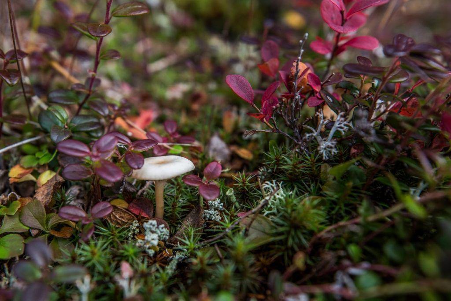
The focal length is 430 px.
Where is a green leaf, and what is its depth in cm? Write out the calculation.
Location: (68, 273)
Endpoints: (50, 275), (87, 271)
Span in pixels = √((87 − 50)² + (275 − 271)²) = 37 px
Physical span ≈ 1.2 cm
Depth = focal length × physical span ÷ span in pixels = 430 × 1.2 ÷ 37 = 13.9 cm
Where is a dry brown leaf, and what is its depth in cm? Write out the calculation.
Location: (49, 190)
Endpoints: (39, 201), (60, 176)
Span in pixels = √((60 − 39)² + (201 − 176)²) = 33 px
Physical span ≈ 1.5 cm
Depth = focal length × physical span ÷ span in pixels = 430 × 1.5 ÷ 33 = 19.5 cm
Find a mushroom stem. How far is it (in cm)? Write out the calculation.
Location: (160, 198)
Endpoints: (159, 218), (160, 180)
Span in pixels = √((160 − 159)² + (218 − 180)²) = 38 px
Physical span ≈ 1.6 cm
Depth = focal length × physical span ÷ span in pixels = 430 × 1.6 ÷ 38 = 18.1 cm
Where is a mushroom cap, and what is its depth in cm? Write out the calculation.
Location: (163, 168)
Endpoints: (131, 173), (192, 163)
Span in pixels = √((192 − 131)² + (173 − 163)²) = 62 px
Physical span ≈ 2.4 cm
Depth = focal length × physical span ÷ span in pixels = 430 × 2.4 ÷ 62 = 16.6 cm
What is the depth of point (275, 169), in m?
0.202
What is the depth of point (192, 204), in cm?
20.1
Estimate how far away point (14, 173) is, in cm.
20.8
